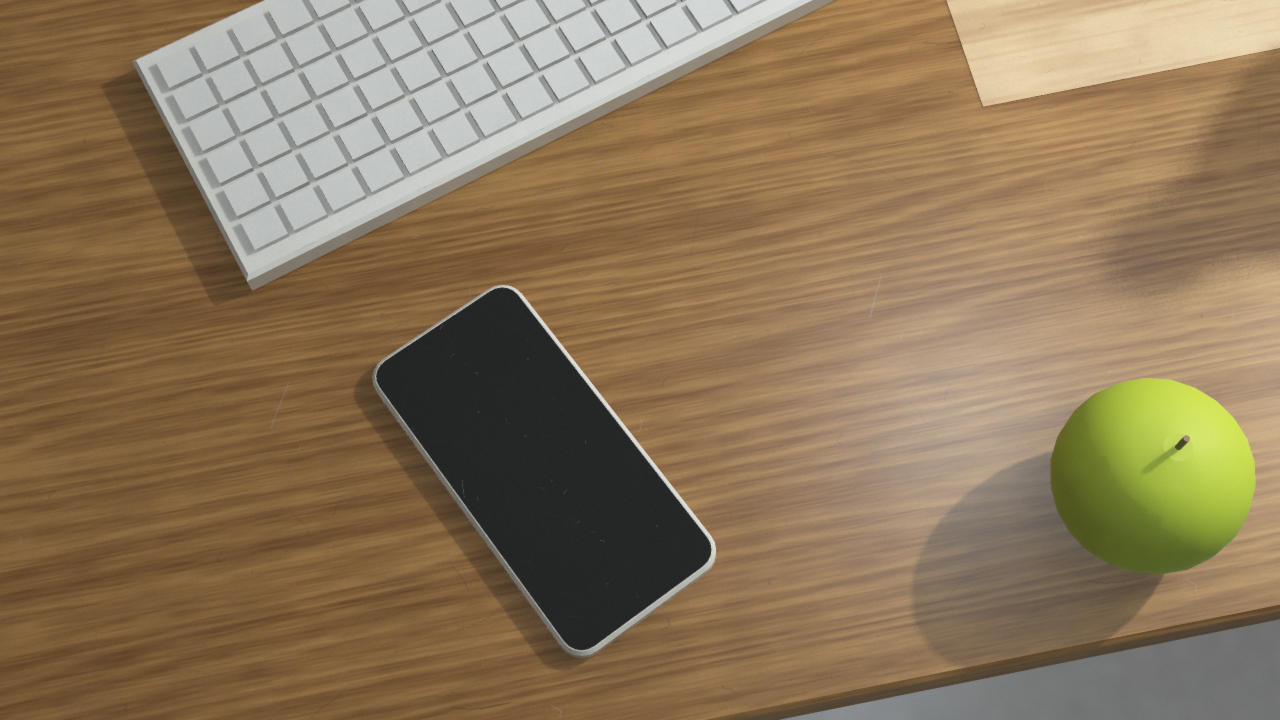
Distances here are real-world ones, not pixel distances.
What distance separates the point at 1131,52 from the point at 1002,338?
0.16m

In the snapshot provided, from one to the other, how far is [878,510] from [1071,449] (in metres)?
0.09

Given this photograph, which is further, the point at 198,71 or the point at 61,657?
the point at 198,71

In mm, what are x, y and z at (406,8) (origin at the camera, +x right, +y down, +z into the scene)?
(-110, -165, 738)

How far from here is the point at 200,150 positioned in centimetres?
71.2

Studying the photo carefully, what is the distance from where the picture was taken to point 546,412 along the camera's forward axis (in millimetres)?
670

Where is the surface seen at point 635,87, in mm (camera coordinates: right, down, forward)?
(-2, -126, 724)

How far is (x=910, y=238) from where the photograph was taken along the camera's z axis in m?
0.71

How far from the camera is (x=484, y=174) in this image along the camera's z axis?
71.9 centimetres

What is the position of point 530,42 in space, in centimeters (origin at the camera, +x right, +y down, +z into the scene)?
(-5.1, -14.7, 72.8)

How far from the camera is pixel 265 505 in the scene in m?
0.67

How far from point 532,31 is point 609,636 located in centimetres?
28.4

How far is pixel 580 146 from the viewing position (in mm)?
727

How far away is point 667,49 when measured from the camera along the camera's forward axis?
72.9 cm

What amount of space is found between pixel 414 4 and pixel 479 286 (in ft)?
0.47

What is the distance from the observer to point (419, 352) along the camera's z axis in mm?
681

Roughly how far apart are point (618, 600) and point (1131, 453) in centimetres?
20.9

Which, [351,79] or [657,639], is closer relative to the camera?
[657,639]

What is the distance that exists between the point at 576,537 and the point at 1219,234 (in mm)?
320

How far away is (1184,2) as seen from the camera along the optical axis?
2.466 ft

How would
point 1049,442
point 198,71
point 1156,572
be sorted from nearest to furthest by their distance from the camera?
point 1156,572 < point 1049,442 < point 198,71

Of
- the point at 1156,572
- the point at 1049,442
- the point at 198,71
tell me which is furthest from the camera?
the point at 198,71
